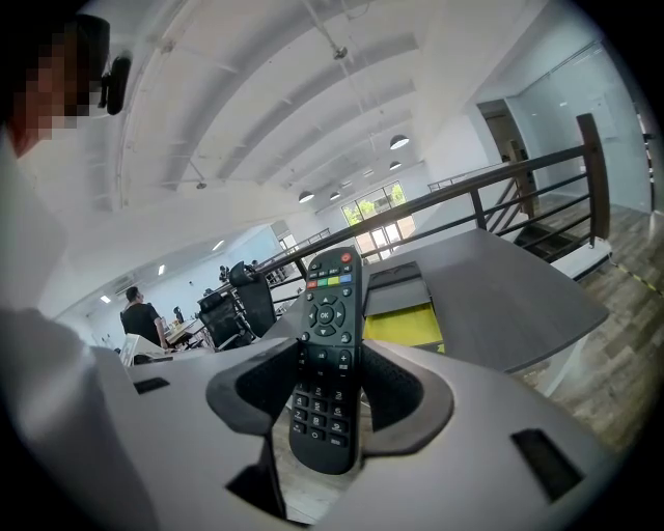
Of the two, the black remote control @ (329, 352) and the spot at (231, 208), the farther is the spot at (231, 208).
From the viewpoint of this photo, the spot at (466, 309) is 0.33 metres away.
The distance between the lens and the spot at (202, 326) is 1.63 metres.
